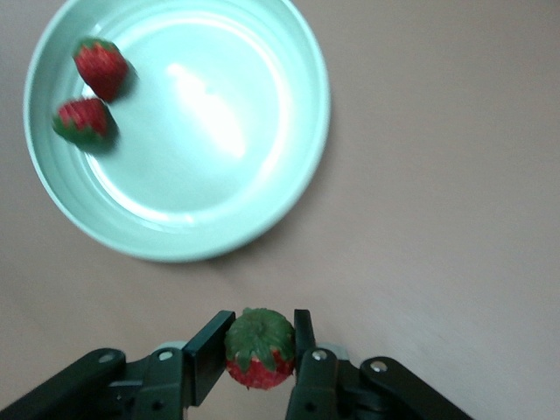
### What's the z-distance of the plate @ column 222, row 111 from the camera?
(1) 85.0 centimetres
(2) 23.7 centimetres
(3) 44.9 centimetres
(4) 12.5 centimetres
2

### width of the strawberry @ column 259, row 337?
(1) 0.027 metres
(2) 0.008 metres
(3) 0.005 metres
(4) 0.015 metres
1

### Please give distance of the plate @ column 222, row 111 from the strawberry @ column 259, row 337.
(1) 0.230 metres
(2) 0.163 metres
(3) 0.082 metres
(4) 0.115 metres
2

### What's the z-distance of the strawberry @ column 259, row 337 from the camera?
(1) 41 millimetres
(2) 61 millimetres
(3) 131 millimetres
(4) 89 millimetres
3

